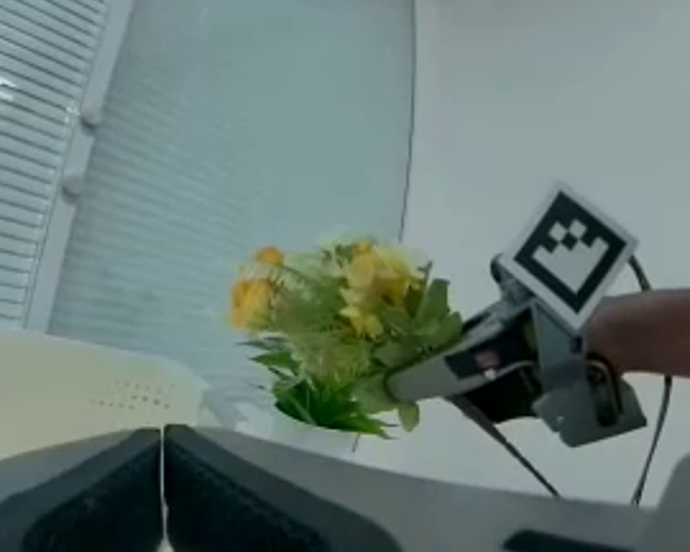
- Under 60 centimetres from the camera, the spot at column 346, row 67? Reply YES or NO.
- NO
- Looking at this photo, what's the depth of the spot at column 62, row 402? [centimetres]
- 29.0 centimetres
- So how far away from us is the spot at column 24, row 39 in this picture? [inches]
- 13.5 inches
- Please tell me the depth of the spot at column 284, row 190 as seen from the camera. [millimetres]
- 843 millimetres
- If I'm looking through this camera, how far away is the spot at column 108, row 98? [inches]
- 18.4 inches
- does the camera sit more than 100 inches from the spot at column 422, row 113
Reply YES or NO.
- NO
